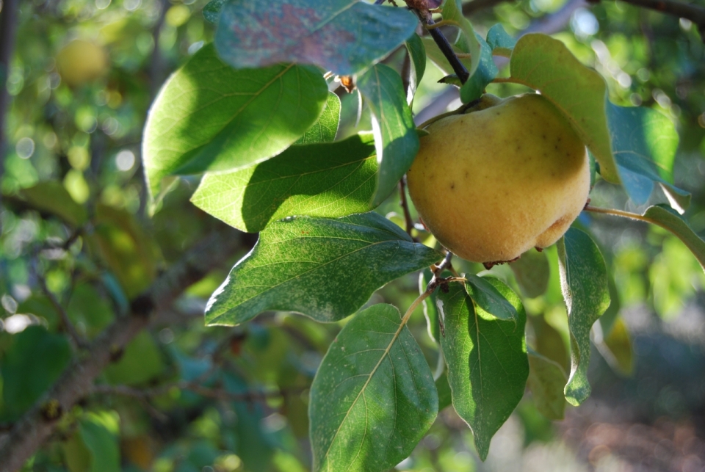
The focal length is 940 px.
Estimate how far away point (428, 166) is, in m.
0.381
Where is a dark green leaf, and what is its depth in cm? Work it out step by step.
Location: (318, 268)
Edges: (208, 303), (439, 252)
Size in pixels = sqrt((439 - 208)^2 + (303 - 252)^2) = 237 px
Physical size ≈ 10.0 cm
Distance from the camera = focal length * physical size / size in pixels = 940 * 10.0 / 237 = 39.7 cm
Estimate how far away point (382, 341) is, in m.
0.419
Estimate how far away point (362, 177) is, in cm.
40.0
